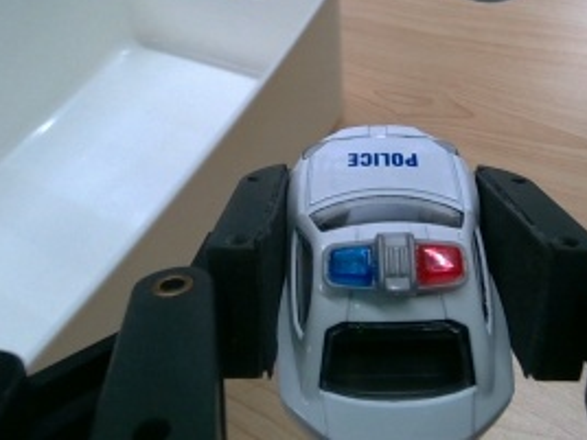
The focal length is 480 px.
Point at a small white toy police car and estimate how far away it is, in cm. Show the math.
Pixel: (395, 364)
Opposite edges: (288, 283), (491, 283)
Span in pixels = 491 - 288 = 203 px
Real span: about 3.6 cm
Distance = focal length * real span / span in pixels = 480 * 3.6 / 203 = 8.5 cm
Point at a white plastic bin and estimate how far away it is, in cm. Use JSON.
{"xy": [97, 84], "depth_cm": 32.5}
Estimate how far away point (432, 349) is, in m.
0.078
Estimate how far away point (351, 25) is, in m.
0.337
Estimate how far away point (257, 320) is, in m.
0.075
